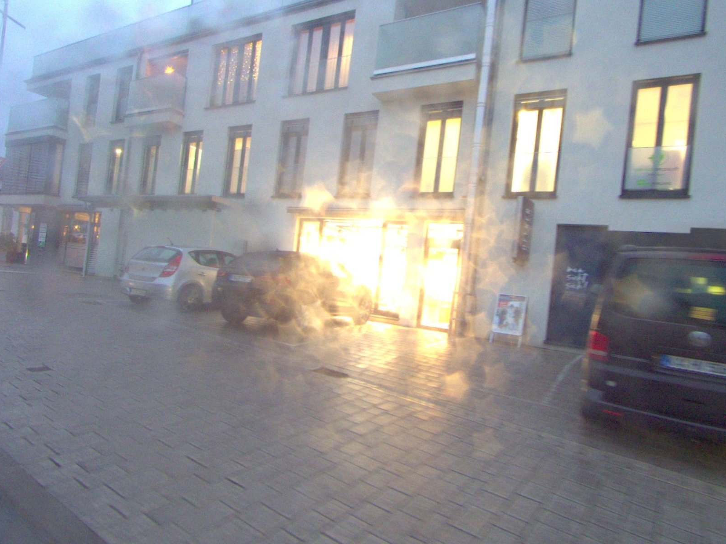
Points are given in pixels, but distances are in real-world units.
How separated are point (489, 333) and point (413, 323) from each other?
2.03m

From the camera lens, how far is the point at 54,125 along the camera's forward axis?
21.6 meters

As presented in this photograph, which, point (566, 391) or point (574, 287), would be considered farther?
point (574, 287)

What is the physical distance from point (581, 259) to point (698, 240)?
267 cm

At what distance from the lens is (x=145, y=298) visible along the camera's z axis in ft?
31.9

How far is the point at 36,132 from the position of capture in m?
22.2

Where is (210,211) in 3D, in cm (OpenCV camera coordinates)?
(-547, -211, 1627)

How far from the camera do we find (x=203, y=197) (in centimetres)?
1648

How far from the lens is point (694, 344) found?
3973mm

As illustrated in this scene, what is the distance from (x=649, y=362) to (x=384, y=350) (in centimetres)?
434

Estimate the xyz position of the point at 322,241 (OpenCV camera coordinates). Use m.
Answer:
(-1.24, -0.90, 13.77)

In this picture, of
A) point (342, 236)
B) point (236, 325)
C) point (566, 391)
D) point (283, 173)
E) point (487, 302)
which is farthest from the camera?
point (283, 173)

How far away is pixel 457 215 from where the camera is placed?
440 inches

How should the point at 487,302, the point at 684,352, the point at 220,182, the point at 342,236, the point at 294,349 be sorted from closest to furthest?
1. the point at 684,352
2. the point at 294,349
3. the point at 487,302
4. the point at 342,236
5. the point at 220,182

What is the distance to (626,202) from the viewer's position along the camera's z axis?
9506 mm

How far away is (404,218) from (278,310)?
17.3 feet

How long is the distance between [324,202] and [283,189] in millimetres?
1775

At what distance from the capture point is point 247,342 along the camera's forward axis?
7.66m

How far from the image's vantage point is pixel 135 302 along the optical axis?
388 inches

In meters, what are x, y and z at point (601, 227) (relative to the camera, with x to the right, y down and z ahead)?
(5.29, -0.95, 9.85)

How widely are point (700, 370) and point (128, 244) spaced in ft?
64.5

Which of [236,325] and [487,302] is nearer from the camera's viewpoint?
[236,325]
